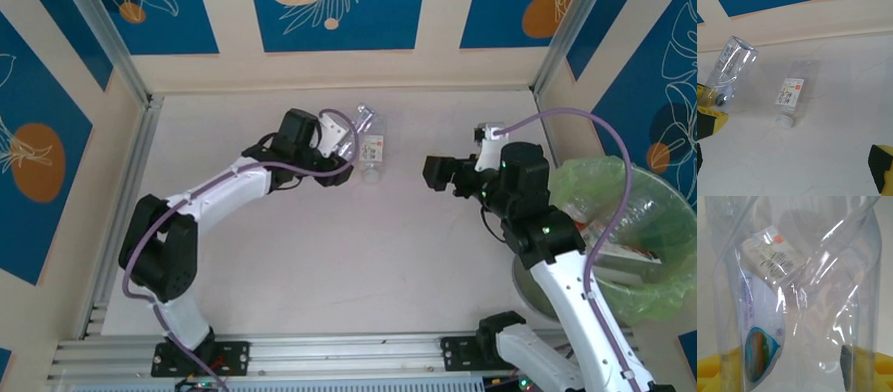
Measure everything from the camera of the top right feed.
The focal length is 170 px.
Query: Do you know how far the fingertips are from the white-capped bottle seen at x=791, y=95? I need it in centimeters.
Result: Distance is 33.0 centimeters.
